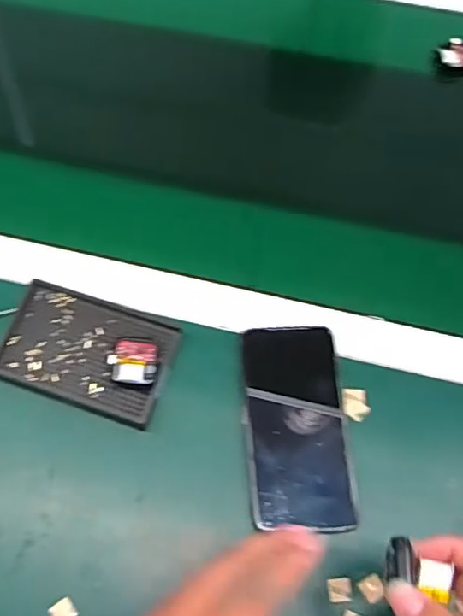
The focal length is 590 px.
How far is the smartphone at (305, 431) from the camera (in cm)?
45.9
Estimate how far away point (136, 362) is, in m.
0.468
